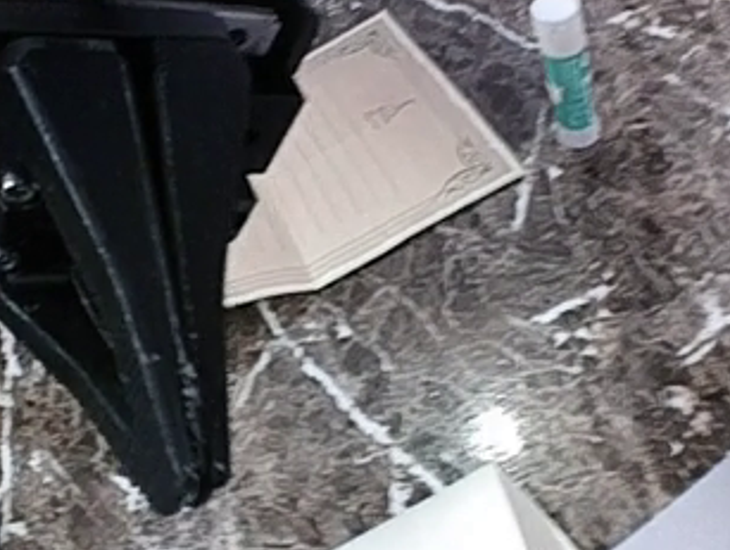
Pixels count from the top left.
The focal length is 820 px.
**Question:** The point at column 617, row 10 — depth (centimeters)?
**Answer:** Approx. 47.8cm

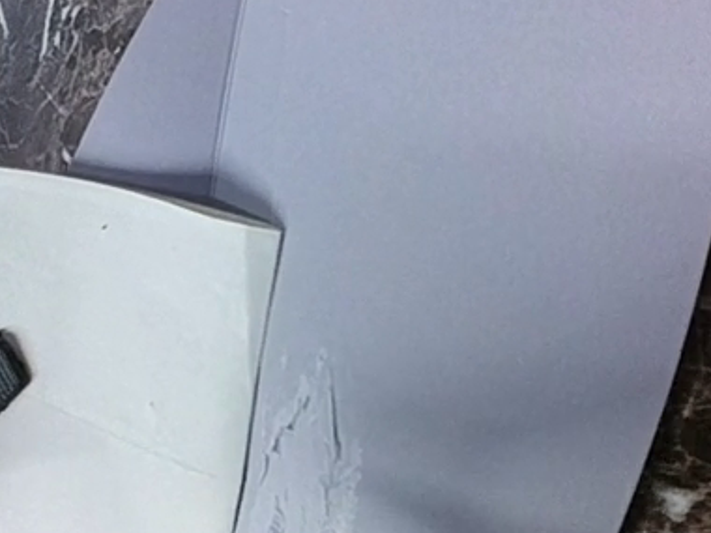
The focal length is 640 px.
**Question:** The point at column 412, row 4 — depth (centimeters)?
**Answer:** Approx. 11.1cm

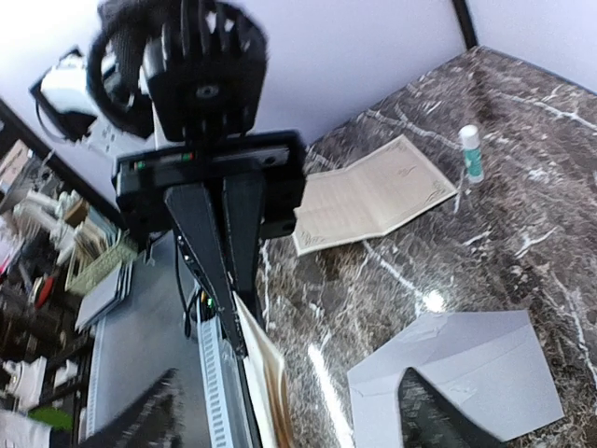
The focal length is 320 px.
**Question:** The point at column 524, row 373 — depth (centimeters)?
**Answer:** Approx. 24.0cm

